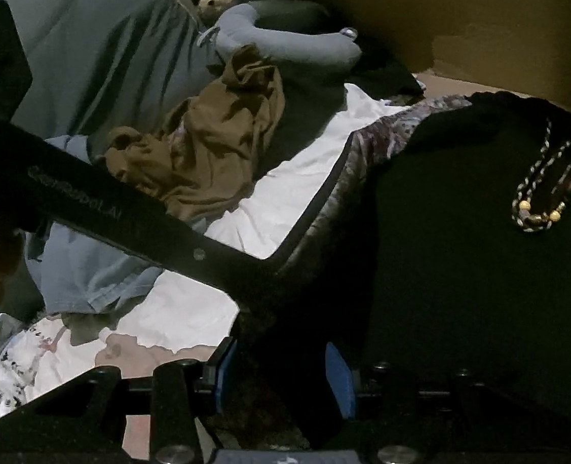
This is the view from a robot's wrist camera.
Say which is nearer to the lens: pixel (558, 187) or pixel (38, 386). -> Pixel (558, 187)
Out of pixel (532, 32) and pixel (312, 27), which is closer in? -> Pixel (532, 32)
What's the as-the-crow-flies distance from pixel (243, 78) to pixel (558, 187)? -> 46.0cm
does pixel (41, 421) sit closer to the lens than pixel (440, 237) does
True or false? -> True
